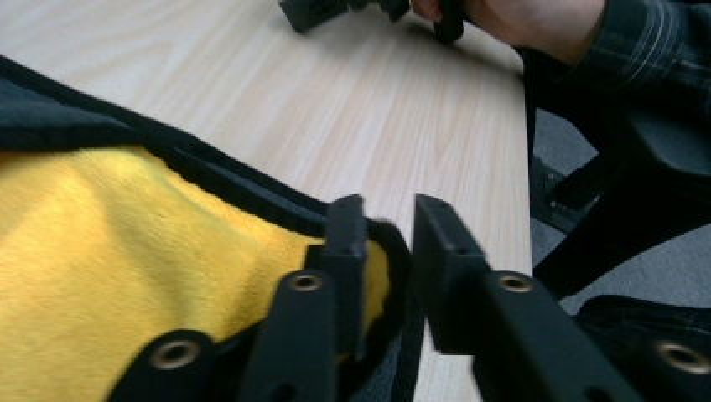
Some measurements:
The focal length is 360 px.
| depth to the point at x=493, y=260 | 19.6 centimeters |
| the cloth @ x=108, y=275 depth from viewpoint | 12.5 centimeters |
